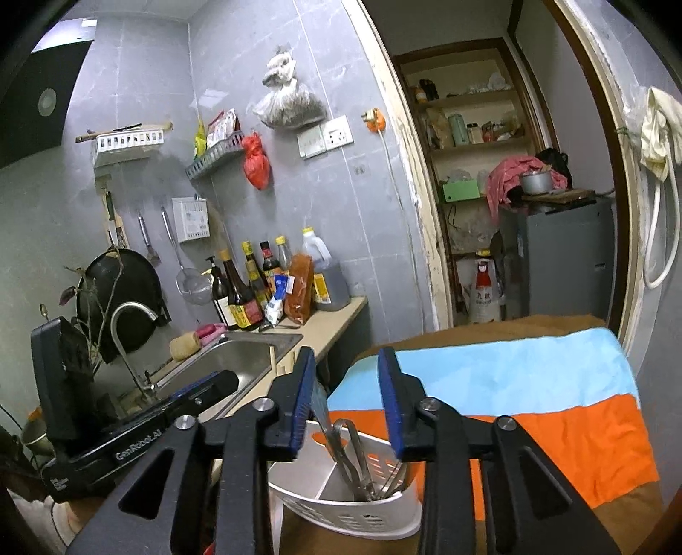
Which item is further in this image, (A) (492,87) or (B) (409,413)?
(A) (492,87)

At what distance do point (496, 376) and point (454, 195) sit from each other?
1.560 m

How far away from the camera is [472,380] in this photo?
13.69 inches

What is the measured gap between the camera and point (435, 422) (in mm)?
70

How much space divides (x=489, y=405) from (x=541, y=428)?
0.291 feet

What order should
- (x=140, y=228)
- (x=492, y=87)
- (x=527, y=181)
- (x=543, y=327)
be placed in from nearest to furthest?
(x=543, y=327) < (x=140, y=228) < (x=527, y=181) < (x=492, y=87)

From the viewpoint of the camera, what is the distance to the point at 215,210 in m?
0.917

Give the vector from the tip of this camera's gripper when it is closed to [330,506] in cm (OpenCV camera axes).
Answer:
(-1.0, 12.2, 1.2)

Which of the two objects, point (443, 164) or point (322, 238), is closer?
point (322, 238)

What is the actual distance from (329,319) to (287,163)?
0.502 metres

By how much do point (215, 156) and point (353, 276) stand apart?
2.021ft

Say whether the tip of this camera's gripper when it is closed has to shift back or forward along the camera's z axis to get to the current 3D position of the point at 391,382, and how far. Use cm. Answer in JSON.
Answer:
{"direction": "back", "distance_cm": 3.5}

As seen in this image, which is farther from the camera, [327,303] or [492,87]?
[492,87]

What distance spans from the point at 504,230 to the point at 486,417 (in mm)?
1233

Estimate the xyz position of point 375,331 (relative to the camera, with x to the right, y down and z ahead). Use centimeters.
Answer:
(11.0, 14.6, 86.6)

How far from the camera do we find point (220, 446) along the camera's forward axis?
0.194ft

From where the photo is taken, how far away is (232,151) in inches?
28.70

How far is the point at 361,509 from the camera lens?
137mm

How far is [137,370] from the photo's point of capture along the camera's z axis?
60.0 cm

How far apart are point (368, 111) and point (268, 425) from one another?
0.722m

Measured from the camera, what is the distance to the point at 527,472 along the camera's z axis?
47 mm

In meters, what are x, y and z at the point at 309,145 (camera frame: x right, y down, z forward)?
(-0.099, -0.422, 0.693)

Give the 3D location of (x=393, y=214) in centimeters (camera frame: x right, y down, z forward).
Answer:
(14.0, -20.3, 69.4)

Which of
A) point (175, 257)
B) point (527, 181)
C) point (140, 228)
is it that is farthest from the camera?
point (527, 181)

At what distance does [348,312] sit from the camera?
745mm

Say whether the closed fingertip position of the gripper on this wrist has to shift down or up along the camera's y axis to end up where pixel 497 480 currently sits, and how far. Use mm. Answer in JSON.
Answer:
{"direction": "down", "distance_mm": 18}

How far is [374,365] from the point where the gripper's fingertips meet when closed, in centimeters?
35.6
